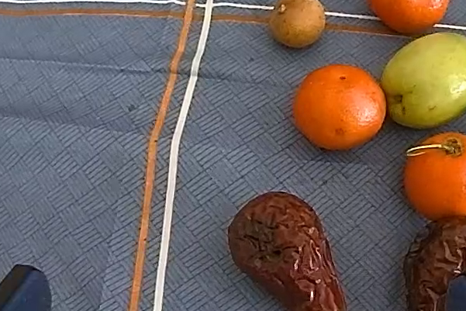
**To keep the orange at [341, 103] in the shot while discarding one half, right or left, which half goes?**
Left

**Imagine looking back at the camera from the far side of the scene. Would the orange at [341, 103] be on your right or left compared to the green fruit at [431, 78]?**
Right

**Which should a helper touch first if told to work through the objects from left to right in this photo, the green fruit at [431, 78] or the dark wrinkled fruit at [276, 240]?**
The dark wrinkled fruit

**When a scanner sweeps this picture from top to bottom, does it reach the dark wrinkled fruit at [276, 240] earlier than the orange at [341, 103]?**
No

